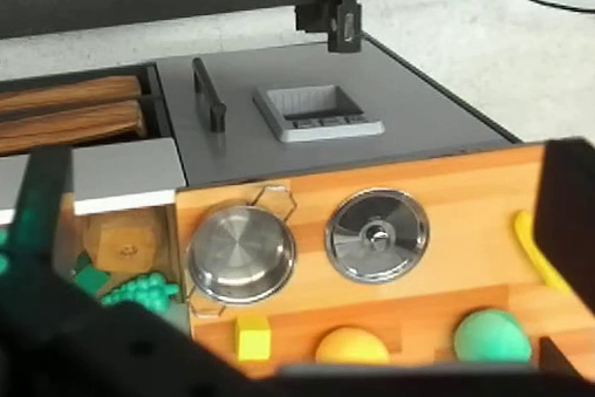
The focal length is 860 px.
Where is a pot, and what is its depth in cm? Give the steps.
Pixel: (241, 253)
Opposite edges: (187, 254), (295, 254)
Size in pixels = 295 - 187 = 108 px
Physical size ≈ 9.9 cm
Distance from the camera = focal length * physical size / size in pixels = 860 * 9.9 / 108 = 78.8 cm
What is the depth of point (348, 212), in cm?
78.7
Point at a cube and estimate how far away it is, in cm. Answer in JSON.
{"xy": [253, 339], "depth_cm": 80.3}
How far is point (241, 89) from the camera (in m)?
1.10
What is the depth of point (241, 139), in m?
0.91
